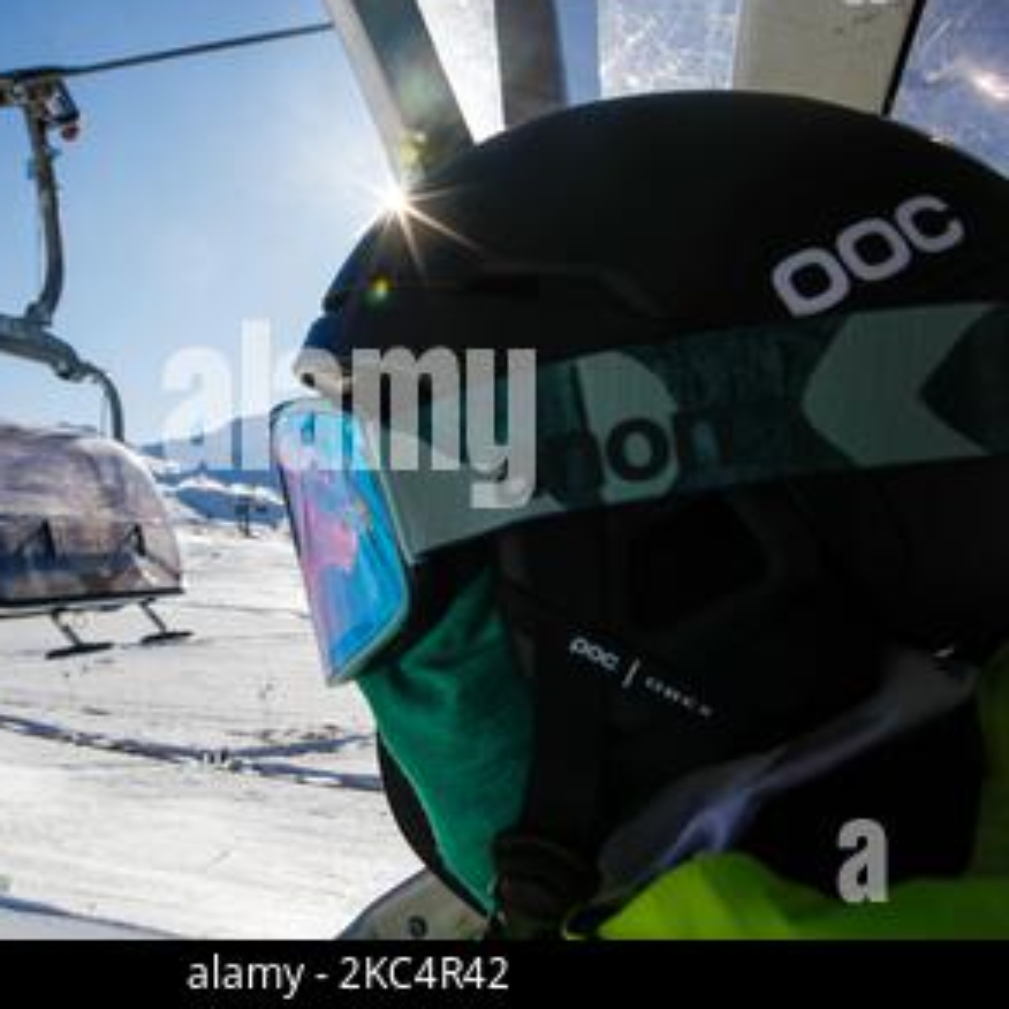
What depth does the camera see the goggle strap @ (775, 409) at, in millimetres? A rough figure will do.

448 mm.

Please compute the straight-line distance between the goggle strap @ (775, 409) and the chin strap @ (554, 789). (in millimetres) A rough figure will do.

150 mm.

